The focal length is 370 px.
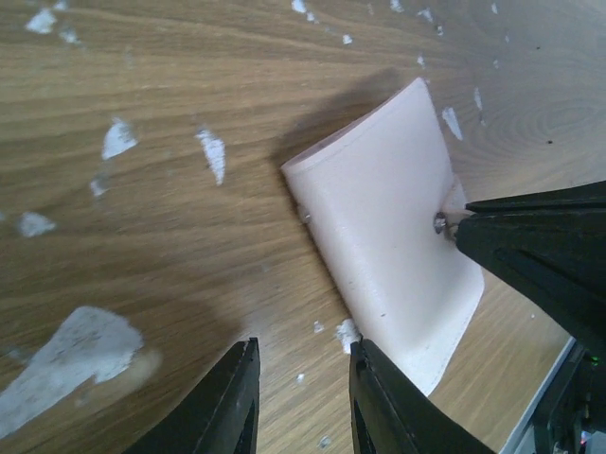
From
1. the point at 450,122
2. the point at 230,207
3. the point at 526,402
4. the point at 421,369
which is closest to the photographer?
the point at 230,207

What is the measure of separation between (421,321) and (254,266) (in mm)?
70

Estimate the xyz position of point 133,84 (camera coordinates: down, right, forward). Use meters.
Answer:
(-0.035, -0.040, 0.087)

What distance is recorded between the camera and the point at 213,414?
0.201 ft

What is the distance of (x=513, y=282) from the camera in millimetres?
135

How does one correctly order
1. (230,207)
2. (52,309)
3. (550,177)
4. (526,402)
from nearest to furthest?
(52,309)
(230,207)
(526,402)
(550,177)

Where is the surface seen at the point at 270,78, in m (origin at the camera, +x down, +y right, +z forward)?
(-0.046, -0.010, 0.113)

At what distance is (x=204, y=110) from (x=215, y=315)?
0.06 m

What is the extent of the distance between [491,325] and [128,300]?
0.21 meters

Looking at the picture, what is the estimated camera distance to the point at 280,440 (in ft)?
0.39

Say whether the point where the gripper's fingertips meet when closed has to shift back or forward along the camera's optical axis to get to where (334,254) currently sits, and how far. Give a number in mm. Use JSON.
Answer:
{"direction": "forward", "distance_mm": 21}

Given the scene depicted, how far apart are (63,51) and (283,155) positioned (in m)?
0.06

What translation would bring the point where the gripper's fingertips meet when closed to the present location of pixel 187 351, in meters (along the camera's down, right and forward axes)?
(-0.003, -0.031, 0.002)

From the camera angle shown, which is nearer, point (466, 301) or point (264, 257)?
point (264, 257)

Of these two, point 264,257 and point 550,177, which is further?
point 550,177

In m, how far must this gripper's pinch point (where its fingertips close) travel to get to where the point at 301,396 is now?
0.04

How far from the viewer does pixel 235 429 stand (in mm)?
76

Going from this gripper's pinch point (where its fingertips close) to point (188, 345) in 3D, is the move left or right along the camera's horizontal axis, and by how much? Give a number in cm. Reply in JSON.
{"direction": "left", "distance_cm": 3.0}

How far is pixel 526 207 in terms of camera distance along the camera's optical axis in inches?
5.00

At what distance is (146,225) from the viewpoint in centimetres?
9.0

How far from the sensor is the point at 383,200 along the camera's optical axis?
0.12 m

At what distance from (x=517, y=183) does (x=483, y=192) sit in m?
0.05

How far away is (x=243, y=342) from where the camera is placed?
0.09 meters

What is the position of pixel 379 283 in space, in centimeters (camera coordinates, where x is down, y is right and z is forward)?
(1.8, 2.6, 12.5)

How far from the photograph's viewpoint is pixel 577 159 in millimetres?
343

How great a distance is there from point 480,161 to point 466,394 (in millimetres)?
131
